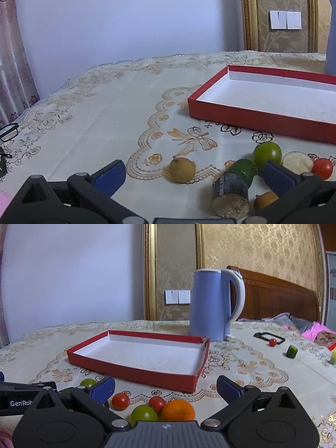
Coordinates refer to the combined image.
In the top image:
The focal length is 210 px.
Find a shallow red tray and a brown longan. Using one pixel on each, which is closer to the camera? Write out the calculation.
Shallow red tray: pixel (285, 127), depth ≈ 26.4 cm
Brown longan: pixel (182, 169), depth ≈ 21.6 cm
Depths: 21.6 < 26.4
Answer: brown longan
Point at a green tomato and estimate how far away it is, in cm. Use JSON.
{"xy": [267, 153], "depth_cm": 21.2}
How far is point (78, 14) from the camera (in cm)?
86.6
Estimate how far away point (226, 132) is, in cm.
30.0
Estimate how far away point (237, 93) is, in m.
0.405
